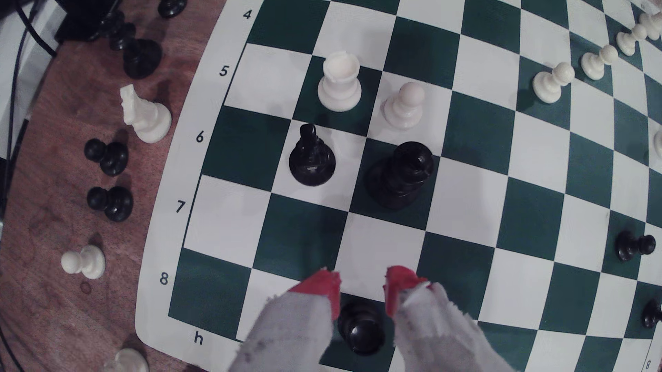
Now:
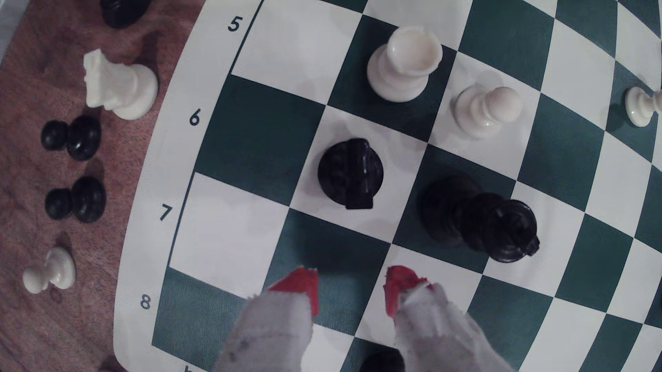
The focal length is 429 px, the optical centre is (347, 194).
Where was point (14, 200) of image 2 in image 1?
[50, 214]
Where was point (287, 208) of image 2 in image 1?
[269, 193]
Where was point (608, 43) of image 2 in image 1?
[511, 44]
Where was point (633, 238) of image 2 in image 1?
[564, 193]
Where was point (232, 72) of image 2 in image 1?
[224, 104]
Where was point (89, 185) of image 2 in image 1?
[120, 191]
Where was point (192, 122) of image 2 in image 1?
[198, 140]
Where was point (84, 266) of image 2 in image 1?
[113, 258]
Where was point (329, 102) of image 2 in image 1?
[293, 117]
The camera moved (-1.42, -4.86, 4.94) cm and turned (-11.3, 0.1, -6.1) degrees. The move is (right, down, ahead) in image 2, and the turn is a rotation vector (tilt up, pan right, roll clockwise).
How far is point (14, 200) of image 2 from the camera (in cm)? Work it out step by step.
Match in image 1: (50, 214)
Lens distortion: too large to triangulate
Depth: about 14.3 cm
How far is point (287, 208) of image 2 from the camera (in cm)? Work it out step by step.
Match in image 1: (269, 193)
Lens distortion: small
With the camera's turn undone = (269, 193) rotated by (11.3, -0.1, 6.1) degrees = (272, 99)
Disparity in y = 99 - 208 = -109 px
Pixels from centre = 99 - 194 = -95 px
Depth = (focal length * move down - pixels from centre * move ahead) / disparity = (429 * (-4.86) - (-95) * 4.94) / (-109) = (-2084.94 - (-469.3)) / (-109) = -1615.64 / (-109) = 14.8 cm
